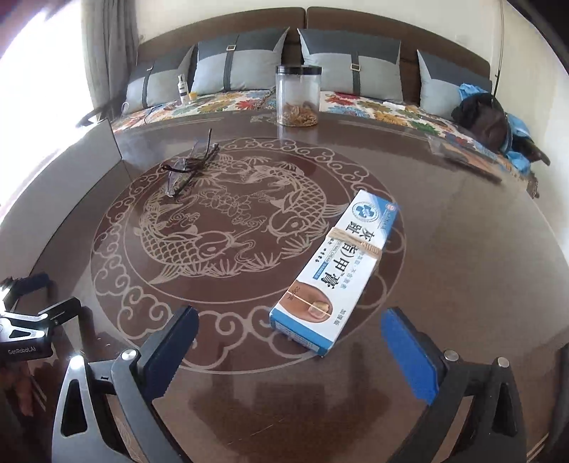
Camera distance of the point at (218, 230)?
approximately 7.7 in

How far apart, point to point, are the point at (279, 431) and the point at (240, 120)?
approximately 19.4 in

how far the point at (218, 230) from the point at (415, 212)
approximately 8.2 in

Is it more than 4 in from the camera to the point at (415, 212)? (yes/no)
yes

